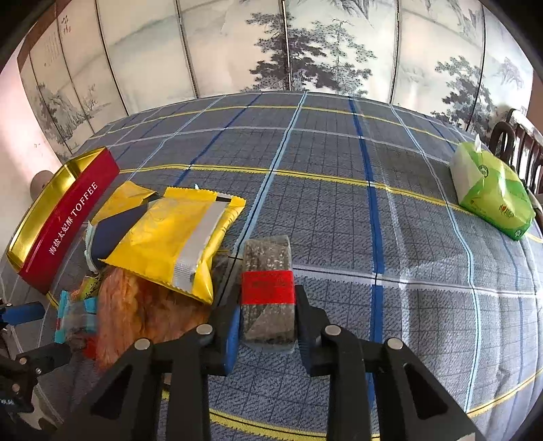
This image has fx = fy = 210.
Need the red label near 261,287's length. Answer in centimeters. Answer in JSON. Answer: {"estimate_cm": 2.6}
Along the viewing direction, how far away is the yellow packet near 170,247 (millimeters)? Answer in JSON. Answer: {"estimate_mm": 111}
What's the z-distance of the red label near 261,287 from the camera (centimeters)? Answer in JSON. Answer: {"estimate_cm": 10.1}
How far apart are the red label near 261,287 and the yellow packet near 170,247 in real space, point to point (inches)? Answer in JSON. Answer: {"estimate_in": 2.2}
